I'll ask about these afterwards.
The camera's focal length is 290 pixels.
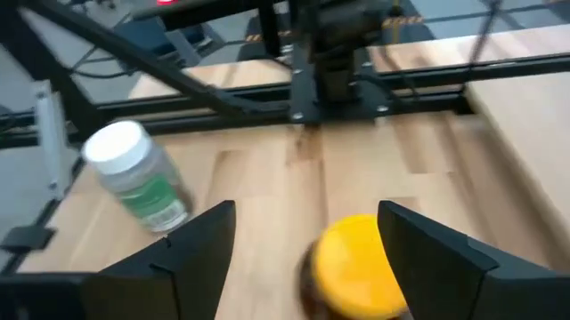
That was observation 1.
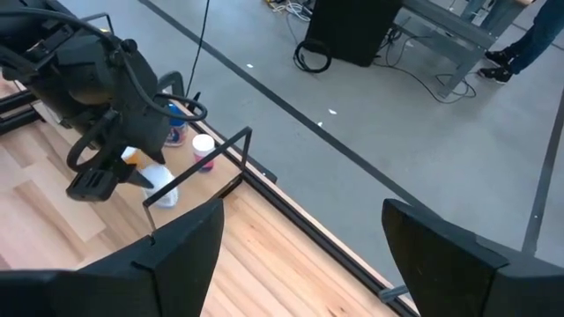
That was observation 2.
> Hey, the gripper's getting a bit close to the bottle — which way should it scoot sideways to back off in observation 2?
right
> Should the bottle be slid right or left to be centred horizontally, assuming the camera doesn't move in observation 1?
right
